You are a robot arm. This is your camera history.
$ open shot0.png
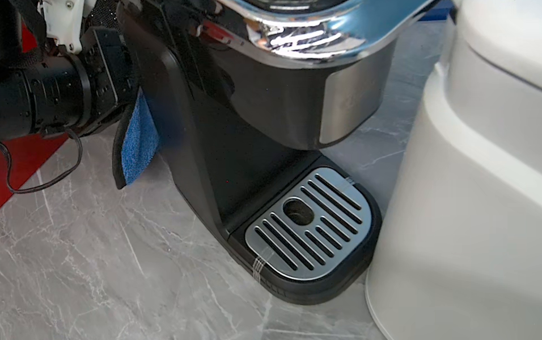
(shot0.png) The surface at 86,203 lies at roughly 0.391 m from the camera.
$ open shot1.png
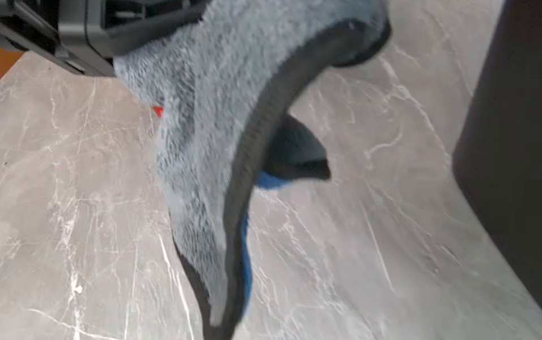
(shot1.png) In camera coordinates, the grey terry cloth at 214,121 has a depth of 0.114 m.
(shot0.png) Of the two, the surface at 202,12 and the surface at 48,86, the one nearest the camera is the surface at 202,12.
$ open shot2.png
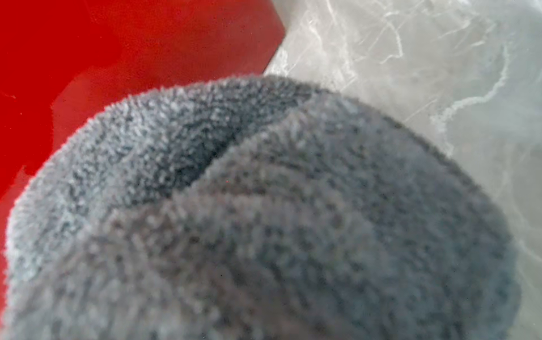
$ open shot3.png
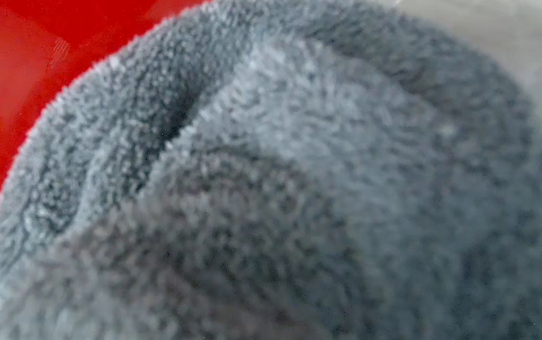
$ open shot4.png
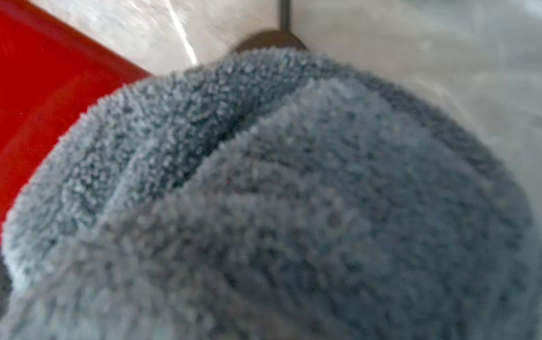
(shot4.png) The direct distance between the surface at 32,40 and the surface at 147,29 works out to 0.203 m.
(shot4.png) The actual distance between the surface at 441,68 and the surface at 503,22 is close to 0.024 m.
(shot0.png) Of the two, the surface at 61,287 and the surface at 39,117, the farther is the surface at 61,287.
